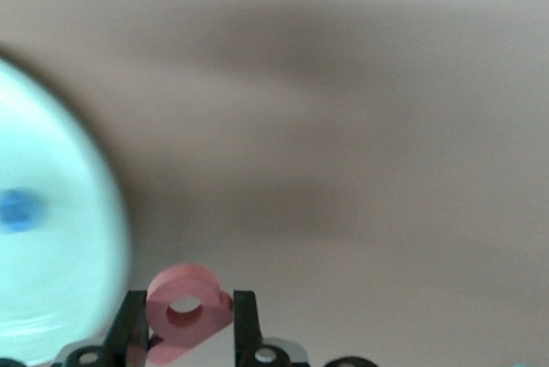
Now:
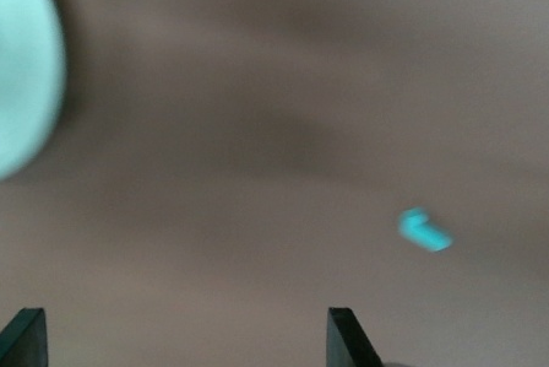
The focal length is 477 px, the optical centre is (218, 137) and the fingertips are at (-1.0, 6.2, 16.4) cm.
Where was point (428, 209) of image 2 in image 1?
[531, 366]
